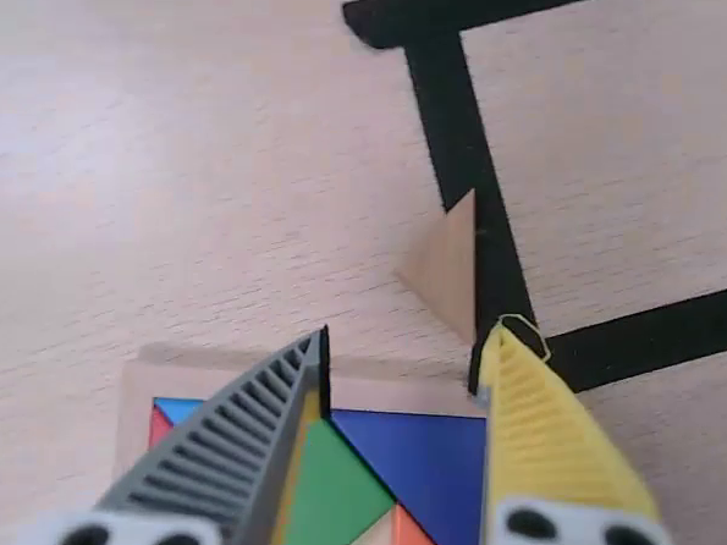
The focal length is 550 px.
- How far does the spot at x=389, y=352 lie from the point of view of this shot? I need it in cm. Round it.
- roughly 17 centimetres
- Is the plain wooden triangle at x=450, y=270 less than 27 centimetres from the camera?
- yep
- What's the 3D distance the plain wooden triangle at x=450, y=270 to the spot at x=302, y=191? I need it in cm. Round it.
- roughly 5 centimetres
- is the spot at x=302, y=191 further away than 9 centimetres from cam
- yep
